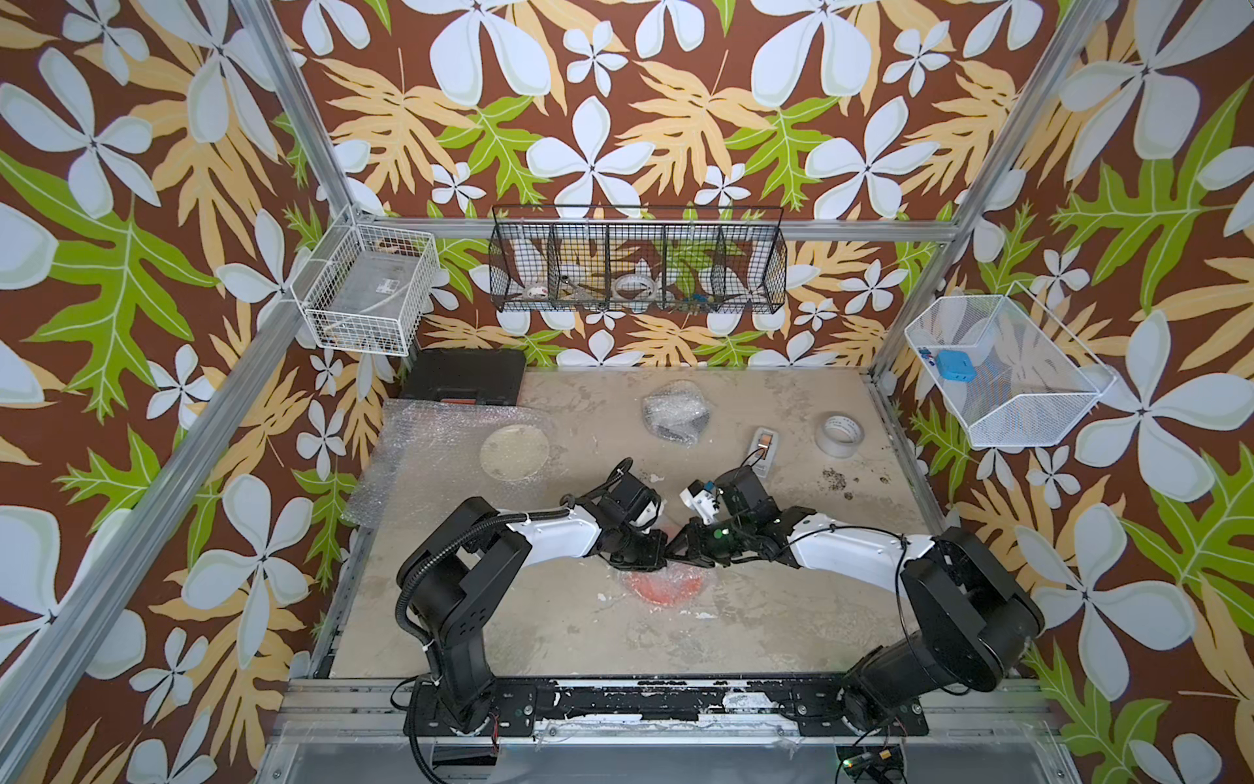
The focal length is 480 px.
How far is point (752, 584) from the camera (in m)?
0.886
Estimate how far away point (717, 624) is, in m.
0.845
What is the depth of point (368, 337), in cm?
80.9
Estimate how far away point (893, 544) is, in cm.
52.8
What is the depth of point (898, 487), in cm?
102.8
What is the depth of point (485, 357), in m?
1.208
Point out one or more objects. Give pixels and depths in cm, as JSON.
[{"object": "black plastic case", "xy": [478, 375], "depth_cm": 121.0}, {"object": "black base rail", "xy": [620, 706], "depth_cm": 76.5}]
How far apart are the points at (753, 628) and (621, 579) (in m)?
0.246
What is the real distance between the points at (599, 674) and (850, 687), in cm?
38.5
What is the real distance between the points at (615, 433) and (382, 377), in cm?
54.3
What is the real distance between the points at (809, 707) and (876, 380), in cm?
84.1
